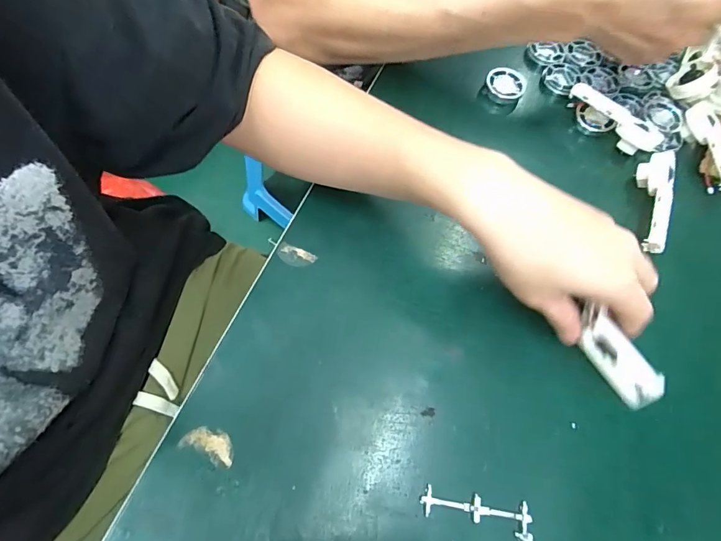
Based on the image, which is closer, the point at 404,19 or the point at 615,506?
the point at 615,506

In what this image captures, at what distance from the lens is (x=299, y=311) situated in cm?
32.9

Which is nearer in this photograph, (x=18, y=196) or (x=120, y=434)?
(x=18, y=196)

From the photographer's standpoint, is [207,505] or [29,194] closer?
[29,194]

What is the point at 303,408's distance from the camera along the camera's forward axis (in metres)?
0.300

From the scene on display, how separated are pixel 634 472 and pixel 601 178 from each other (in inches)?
10.08

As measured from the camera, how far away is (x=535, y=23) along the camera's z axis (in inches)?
14.01

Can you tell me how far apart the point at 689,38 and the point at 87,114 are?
17.73 inches

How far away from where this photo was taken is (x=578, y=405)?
31.2 centimetres

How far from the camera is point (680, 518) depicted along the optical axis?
0.290 meters

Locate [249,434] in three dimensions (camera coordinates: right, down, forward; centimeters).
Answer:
(-7.4, 11.0, 28.9)

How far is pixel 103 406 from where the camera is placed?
1.309 ft

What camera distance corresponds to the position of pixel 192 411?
0.290 meters

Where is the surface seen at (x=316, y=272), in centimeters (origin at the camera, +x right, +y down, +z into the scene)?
(-3.5, 0.1, 34.1)

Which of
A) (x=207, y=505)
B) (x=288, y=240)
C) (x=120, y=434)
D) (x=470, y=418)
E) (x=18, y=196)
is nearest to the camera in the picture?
(x=18, y=196)

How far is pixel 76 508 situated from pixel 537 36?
0.585 meters

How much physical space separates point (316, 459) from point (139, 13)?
0.285m

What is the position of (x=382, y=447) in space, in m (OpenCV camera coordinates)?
(0.015, 0.120, 0.292)

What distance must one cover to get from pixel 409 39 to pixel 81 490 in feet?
1.620

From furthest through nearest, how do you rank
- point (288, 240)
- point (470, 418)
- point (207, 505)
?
1. point (288, 240)
2. point (470, 418)
3. point (207, 505)

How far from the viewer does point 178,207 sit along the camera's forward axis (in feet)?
1.688

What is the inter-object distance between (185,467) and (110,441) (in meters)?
0.185

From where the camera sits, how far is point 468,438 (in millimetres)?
297
